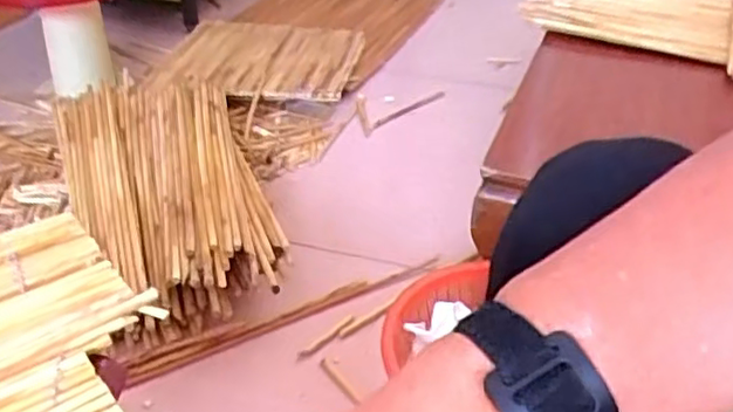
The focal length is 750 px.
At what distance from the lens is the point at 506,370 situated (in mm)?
262

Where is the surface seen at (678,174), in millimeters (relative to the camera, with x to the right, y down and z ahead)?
(124, -12, 299)

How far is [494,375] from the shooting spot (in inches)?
10.37

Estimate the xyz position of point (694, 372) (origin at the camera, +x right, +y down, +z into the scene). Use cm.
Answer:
(11.4, 5.8, 26.0)

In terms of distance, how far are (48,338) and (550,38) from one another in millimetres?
964

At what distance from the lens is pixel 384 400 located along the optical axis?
0.266m

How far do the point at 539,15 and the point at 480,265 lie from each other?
0.538 m

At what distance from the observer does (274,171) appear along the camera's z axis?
1.203 m

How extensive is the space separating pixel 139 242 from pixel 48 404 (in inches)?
20.71

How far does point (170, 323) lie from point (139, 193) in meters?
0.203

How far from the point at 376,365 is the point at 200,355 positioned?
0.200m

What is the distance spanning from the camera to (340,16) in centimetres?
194.6

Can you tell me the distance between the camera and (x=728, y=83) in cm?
103.2

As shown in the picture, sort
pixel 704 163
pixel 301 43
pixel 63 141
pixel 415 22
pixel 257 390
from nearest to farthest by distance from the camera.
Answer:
pixel 704 163 → pixel 257 390 → pixel 63 141 → pixel 301 43 → pixel 415 22

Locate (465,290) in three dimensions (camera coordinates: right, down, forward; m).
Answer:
(0.116, 0.099, 0.880)

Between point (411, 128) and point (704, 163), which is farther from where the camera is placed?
point (411, 128)

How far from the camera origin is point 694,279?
0.263 metres

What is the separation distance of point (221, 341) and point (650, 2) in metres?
0.949

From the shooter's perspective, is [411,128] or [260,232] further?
[411,128]

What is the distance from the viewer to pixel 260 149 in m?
1.234

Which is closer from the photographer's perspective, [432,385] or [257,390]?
[432,385]

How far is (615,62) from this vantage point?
3.704 ft

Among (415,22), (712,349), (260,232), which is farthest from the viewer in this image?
(415,22)
